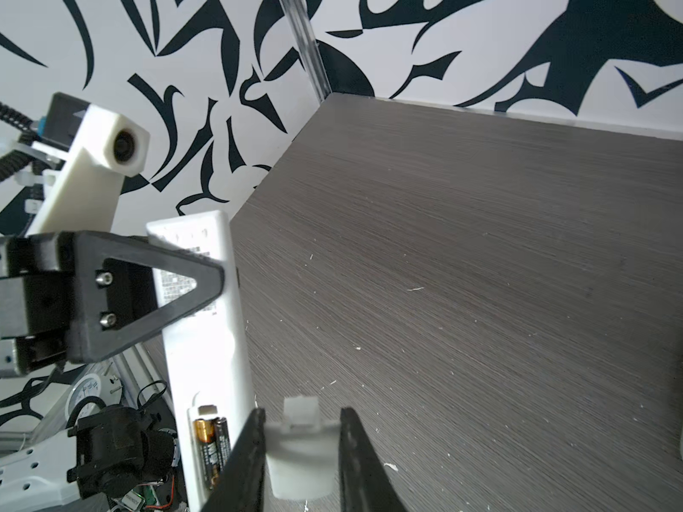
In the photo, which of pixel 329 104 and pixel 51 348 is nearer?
pixel 51 348

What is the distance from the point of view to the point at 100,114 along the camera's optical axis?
150 mm

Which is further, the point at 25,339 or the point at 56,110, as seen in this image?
the point at 56,110

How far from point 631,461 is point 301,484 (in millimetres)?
373

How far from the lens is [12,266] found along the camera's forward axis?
0.380 ft

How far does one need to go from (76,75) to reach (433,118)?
0.618 meters

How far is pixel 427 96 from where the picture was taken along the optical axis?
0.631 metres

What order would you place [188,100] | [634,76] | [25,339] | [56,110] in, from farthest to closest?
[188,100] → [634,76] → [56,110] → [25,339]

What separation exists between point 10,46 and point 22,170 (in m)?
0.385

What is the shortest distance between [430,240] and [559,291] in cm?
16.4

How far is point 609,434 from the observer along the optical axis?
1.047 feet

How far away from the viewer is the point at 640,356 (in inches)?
13.47

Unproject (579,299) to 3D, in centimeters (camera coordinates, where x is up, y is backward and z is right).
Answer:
(-4.9, -38.1, 27.5)

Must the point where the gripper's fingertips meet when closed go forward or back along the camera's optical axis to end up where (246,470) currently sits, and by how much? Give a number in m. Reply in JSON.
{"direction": "back", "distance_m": 0.029}

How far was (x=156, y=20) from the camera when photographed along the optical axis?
0.451 m

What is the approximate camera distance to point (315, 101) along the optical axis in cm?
79.3

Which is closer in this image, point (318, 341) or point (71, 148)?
point (71, 148)

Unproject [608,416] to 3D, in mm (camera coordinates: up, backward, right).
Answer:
(-151, -326, 262)

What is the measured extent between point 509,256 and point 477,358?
140mm

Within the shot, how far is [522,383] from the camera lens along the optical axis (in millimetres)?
356

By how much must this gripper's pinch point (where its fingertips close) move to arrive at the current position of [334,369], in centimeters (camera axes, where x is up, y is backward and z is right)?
(-10.4, -32.6, 0.0)

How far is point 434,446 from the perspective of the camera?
34.8 centimetres

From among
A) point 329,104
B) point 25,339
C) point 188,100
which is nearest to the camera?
point 25,339

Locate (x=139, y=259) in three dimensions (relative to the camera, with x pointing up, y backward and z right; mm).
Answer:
(-2, -144, -112)

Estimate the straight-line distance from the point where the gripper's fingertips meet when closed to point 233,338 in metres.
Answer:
0.084

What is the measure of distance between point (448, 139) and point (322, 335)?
0.400 m

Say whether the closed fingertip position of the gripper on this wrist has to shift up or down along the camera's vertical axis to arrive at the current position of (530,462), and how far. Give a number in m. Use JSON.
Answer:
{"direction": "down", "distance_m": 0.148}
